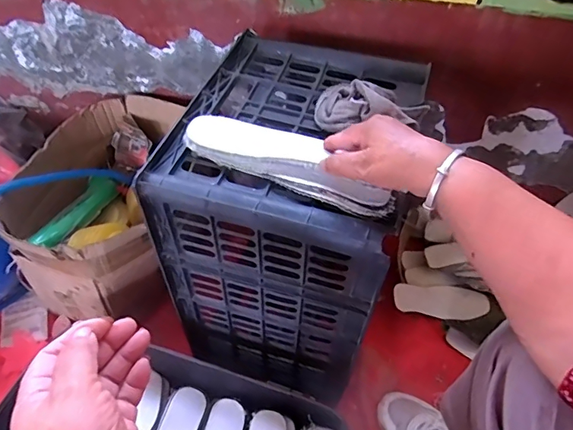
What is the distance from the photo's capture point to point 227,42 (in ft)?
2.609

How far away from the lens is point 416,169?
1.176 feet

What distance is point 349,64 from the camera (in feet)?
2.026

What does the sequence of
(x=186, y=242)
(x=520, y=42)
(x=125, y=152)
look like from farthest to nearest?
1. (x=125, y=152)
2. (x=520, y=42)
3. (x=186, y=242)

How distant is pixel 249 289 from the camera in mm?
579

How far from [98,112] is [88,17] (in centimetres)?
17.6

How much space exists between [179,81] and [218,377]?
1.851 ft

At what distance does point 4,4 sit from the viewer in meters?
0.824

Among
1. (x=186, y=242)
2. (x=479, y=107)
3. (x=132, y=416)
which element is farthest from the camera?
(x=479, y=107)

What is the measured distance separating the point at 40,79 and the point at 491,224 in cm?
96.0

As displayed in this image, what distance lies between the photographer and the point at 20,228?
2.454ft

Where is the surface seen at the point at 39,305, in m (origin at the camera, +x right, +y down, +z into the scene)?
(-0.492, 0.180, 0.886)

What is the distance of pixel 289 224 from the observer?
1.424 feet

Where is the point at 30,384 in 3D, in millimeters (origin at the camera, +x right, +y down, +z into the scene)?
(-151, 100, 262)

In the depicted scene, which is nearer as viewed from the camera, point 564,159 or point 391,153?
point 391,153

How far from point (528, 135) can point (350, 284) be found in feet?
1.765

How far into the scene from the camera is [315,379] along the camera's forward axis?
2.457 feet

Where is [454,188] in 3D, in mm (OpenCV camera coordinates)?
(132, -21, 348)

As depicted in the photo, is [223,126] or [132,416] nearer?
[132,416]

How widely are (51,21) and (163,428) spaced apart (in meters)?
0.748

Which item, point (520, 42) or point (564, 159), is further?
point (564, 159)

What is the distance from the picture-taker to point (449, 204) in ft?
1.157

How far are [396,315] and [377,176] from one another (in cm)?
57.1
